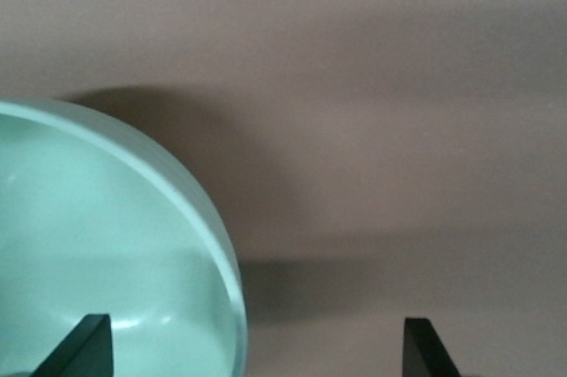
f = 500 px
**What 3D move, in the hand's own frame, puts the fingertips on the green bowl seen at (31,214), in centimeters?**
8.6 cm to the left; 3.2 cm up; 2.3 cm forward

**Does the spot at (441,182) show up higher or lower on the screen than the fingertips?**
higher

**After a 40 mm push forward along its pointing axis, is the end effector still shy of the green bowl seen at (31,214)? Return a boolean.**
false

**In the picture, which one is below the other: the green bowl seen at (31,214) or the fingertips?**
the fingertips

